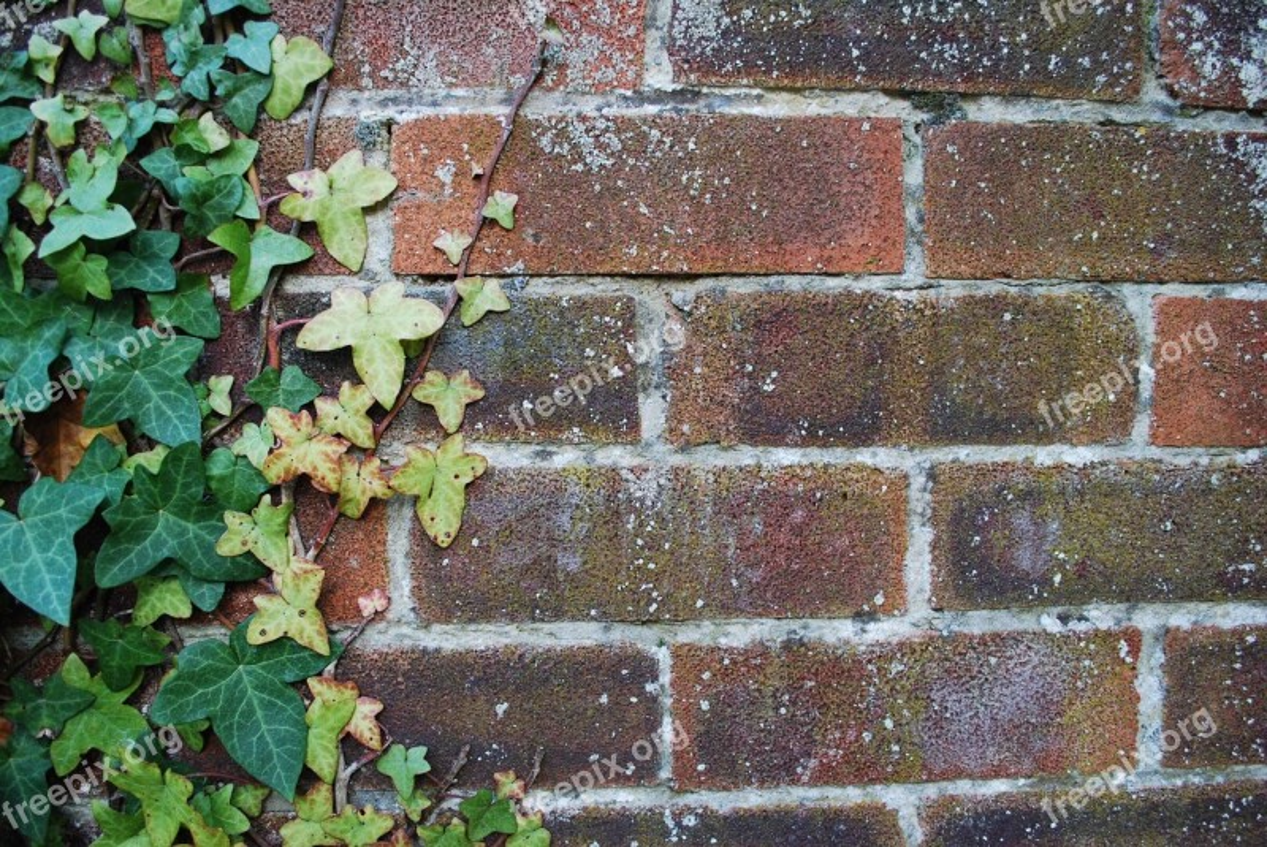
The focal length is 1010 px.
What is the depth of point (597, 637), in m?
0.439
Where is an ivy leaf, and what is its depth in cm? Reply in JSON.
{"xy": [246, 702], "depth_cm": 42.4}
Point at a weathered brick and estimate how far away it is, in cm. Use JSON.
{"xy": [658, 195], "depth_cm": 42.6}
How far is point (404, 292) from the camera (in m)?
0.425
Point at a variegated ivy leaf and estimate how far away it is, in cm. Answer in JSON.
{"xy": [372, 333], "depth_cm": 41.8}
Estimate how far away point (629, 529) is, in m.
0.435
